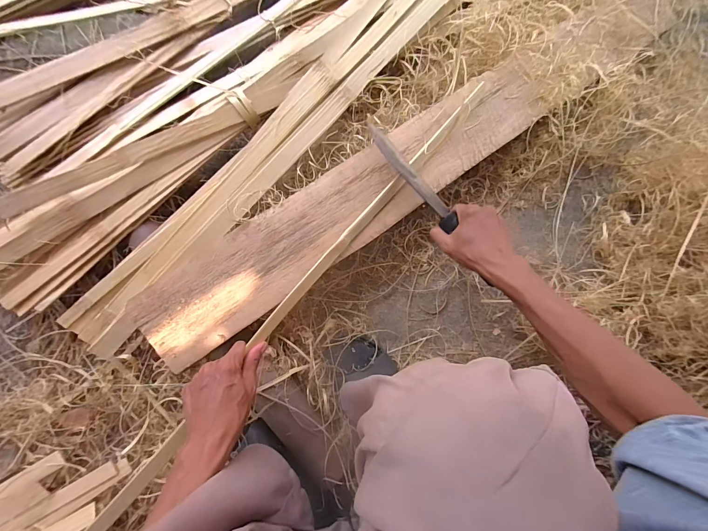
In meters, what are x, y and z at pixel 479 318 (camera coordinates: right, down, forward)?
(0.231, 0.098, 0.606)

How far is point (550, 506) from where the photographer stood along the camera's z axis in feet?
0.418

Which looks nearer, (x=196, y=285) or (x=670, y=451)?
(x=670, y=451)

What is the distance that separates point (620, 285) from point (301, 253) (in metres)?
0.555

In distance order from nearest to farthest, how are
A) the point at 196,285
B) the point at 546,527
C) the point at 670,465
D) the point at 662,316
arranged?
the point at 546,527
the point at 670,465
the point at 196,285
the point at 662,316

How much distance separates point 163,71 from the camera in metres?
0.554

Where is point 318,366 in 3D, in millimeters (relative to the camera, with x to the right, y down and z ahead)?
(-58, 164, 531)

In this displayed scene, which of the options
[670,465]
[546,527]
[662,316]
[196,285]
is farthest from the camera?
[662,316]

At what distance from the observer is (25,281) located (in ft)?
1.583

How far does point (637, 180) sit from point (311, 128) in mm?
599

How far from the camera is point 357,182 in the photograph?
51.6cm

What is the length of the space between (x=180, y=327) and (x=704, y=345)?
2.512 ft

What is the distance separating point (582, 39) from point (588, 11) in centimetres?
6.5

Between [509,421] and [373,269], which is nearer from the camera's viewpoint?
[509,421]

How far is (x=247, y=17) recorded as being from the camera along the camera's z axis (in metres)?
0.589

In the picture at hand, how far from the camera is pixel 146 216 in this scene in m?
0.529

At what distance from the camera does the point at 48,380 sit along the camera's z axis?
1.731 feet

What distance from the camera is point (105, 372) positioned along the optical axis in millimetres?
515

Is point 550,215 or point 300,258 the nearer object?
point 300,258

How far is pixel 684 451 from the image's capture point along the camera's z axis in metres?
0.251

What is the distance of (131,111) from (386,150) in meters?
0.446

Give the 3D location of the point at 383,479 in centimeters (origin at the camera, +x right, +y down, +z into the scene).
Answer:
(1.3, 9.7, 14.8)

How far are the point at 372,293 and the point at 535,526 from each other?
0.471m
